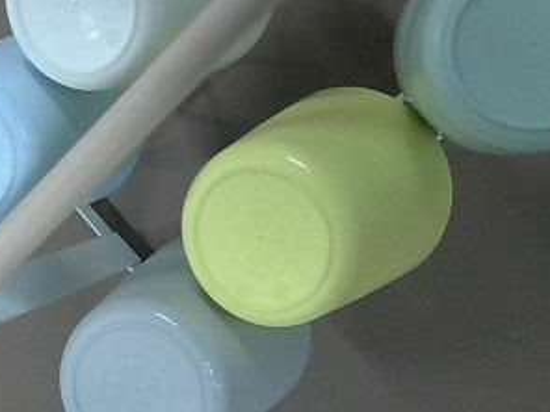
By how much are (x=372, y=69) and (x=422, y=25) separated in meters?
0.159

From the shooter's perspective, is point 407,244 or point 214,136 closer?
point 407,244

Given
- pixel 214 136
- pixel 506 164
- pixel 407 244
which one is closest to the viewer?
pixel 407 244

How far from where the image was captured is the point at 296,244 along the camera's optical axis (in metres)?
0.250

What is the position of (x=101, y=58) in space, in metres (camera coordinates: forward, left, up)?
(0.263, 0.054, 0.046)

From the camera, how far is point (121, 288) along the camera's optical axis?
283 mm

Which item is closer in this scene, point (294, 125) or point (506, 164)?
point (294, 125)

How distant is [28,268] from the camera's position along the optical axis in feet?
1.063

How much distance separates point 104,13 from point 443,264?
0.209 meters

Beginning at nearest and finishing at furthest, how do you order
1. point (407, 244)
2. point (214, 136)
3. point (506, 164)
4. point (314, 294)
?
1. point (314, 294)
2. point (407, 244)
3. point (506, 164)
4. point (214, 136)

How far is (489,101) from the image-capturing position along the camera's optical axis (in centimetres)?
23.6

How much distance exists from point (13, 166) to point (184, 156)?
15.9 centimetres

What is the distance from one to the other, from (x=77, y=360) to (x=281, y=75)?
0.189 m

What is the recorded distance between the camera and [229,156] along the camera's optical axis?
25.5 centimetres

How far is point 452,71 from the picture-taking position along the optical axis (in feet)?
0.775

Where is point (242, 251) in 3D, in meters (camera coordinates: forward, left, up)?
(0.258, 0.010, -0.014)

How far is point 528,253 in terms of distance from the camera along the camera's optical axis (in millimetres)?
393

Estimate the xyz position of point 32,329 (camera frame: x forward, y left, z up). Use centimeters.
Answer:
(44.8, 12.8, -6.5)

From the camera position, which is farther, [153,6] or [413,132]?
[413,132]

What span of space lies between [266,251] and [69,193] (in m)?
0.060

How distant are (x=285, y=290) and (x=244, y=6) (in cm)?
8.2

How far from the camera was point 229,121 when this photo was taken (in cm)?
41.6

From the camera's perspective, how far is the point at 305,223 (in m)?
0.248
